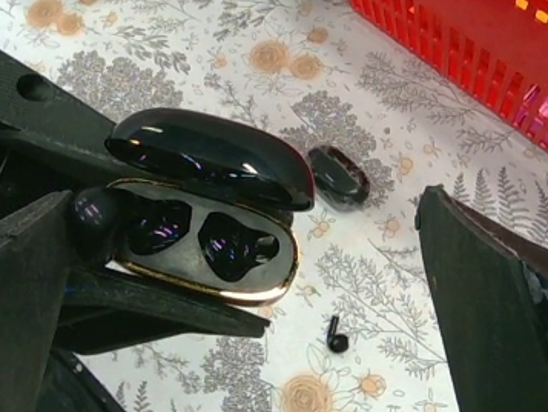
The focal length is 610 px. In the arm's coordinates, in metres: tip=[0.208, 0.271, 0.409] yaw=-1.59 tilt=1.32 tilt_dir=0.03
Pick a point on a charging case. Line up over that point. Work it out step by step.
Charging case: at (221, 268)
Spot straight below the gripper: (248, 205)
Error right in the image: about -0.008 m
Error up in the image: about -0.014 m
Image right, in the arm's axes = (cos(yaw), sin(yaw)) = (cos(-1.59), sin(-1.59)) = (-0.019, -1.000)
Image up, in the arm's axes = (-sin(yaw), cos(yaw)) = (1.000, -0.019)
Move = error right * image right + error up * image up = -0.008 * (-0.019, -1.000) + (-0.014) * (1.000, -0.019) = (-0.014, 0.008) m
Target = tip + move = (0.208, 0.271) + (-0.014, 0.008) = (0.194, 0.279) m
Distance to move = sqrt((-0.014)^2 + 0.008^2) = 0.016 m
Lined up to begin with (within 0.02 m)? 0.016 < 0.02, so yes
